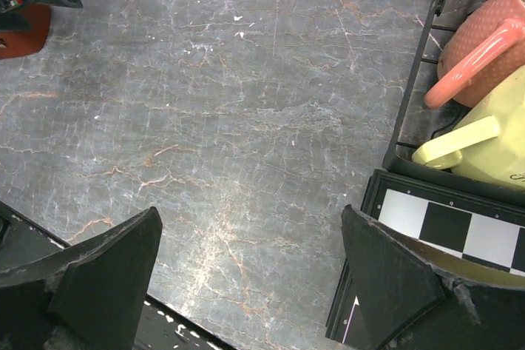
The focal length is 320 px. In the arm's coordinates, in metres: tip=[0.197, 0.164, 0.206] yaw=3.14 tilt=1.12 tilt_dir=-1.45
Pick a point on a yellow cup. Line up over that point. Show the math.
Yellow cup: at (504, 148)
Going straight down, the gripper lands at: (296, 233)
Gap right in the image ≈ 0.154 m
Gap up in the image ≈ 0.050 m
Image right, in the arm's axes = (cos(yaw), sin(yaw)) = (cos(3.14), sin(3.14)) = (-1.000, 0.002)
Image up, in the arm's axes = (-sin(yaw), cos(yaw)) = (-0.002, -1.000)
Move = gap right · image right + gap up · image up = 0.154 · (-1.000, 0.002) + 0.050 · (-0.002, -1.000) = (-0.154, -0.050) m
Goal = tip + move = (0.197, 0.164) + (-0.154, -0.050) = (0.043, 0.114) m
Length of the move = √((-0.154)² + (-0.050)²) = 0.162 m
Lined up already (within 0.02 m)? 0.162 ≥ 0.02, so no
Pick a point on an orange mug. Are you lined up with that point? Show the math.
Orange mug: at (515, 29)
Going straight down, the gripper lands at: (296, 233)
Gap right in the image ≈ 0.164 m
Gap up in the image ≈ 0.128 m
Image right, in the arm's axes = (cos(yaw), sin(yaw)) = (cos(3.14), sin(3.14)) = (-1.000, 0.002)
Image up, in the arm's axes = (-sin(yaw), cos(yaw)) = (-0.002, -1.000)
Move = gap right · image right + gap up · image up = 0.164 · (-1.000, 0.002) + 0.128 · (-0.002, -1.000) = (-0.164, -0.128) m
Goal = tip + move = (0.197, 0.164) + (-0.164, -0.128) = (0.033, 0.036) m
Length of the move = √((-0.164)² + (-0.128)²) = 0.208 m
Lined up (within 0.02 m)? 0.208 ≥ 0.02, so no
